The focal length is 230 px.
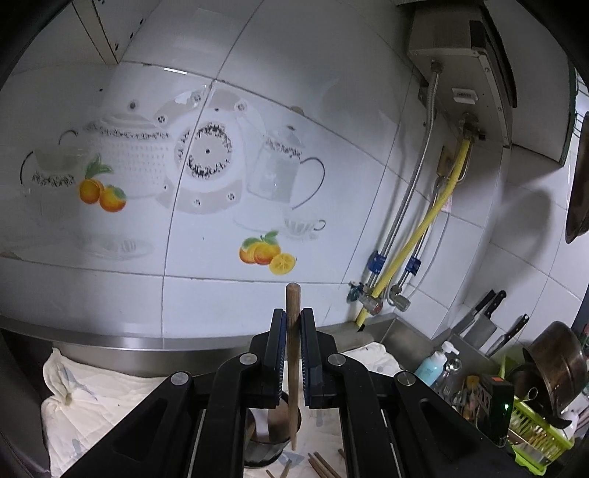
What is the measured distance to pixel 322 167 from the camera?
31.9cm

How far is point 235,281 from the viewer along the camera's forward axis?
0.325m

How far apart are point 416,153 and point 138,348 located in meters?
0.645

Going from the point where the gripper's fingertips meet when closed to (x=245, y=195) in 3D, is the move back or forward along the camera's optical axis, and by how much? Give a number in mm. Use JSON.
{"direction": "forward", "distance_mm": 147}

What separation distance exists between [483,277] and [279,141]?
81.5cm

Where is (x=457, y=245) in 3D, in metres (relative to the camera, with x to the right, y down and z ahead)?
(0.462, -0.029, 0.523)

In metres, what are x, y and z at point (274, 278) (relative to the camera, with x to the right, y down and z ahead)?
(-0.032, 0.036, 0.360)

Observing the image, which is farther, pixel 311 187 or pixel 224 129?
pixel 311 187

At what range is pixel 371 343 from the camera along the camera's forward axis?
622 mm

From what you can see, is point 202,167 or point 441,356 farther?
point 441,356

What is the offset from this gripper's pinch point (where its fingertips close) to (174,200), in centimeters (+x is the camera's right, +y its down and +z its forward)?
(-14.0, -9.8, 10.1)

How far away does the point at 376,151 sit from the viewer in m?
0.360

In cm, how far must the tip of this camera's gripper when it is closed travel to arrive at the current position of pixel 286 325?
1.4

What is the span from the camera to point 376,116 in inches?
12.86

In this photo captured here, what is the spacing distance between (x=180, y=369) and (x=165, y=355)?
0.043 meters

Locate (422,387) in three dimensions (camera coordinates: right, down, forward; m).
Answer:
(0.042, 0.044, 0.057)

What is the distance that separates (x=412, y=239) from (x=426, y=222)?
5.1cm

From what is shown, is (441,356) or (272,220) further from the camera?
(441,356)

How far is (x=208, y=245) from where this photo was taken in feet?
0.913

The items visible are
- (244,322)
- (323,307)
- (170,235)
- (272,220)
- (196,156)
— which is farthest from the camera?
(323,307)

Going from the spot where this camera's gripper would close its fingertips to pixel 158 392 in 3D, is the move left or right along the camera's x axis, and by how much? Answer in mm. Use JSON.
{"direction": "left", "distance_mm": 43}

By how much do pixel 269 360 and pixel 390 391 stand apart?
4.6 cm

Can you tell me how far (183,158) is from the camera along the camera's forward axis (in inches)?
8.47

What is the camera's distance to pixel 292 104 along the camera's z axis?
0.250 m

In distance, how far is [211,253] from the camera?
0.939ft

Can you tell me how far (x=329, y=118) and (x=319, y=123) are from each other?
2.1 centimetres

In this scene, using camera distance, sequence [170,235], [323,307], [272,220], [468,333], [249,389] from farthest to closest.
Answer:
[468,333], [323,307], [272,220], [170,235], [249,389]
